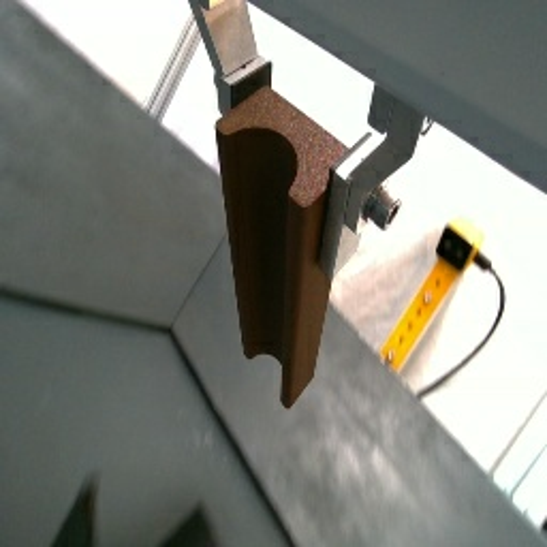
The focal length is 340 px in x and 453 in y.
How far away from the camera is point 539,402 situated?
16.38 inches

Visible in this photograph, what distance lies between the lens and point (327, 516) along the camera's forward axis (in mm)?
324

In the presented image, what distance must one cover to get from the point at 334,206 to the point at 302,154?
0.019 m

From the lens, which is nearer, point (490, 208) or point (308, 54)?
point (490, 208)

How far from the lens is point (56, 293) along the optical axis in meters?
0.320

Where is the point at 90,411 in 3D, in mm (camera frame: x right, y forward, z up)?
(-143, 269, -82)

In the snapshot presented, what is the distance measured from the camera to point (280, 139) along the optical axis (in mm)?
125

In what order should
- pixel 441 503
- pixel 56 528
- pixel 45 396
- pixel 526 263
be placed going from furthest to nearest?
pixel 526 263, pixel 441 503, pixel 45 396, pixel 56 528

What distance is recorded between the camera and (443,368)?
48.3 centimetres

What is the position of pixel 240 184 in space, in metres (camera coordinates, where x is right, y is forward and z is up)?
(-0.011, 0.142, 0.029)

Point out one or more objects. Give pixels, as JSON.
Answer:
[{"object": "black cable", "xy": [503, 300]}]

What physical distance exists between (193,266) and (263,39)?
1.670ft

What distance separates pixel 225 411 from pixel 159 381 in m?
0.077

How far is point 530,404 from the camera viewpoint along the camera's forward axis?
42.1cm

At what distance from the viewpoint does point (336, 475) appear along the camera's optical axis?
0.346 m

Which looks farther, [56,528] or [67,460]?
[67,460]

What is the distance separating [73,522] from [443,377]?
0.475 m

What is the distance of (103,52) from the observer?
78.8cm
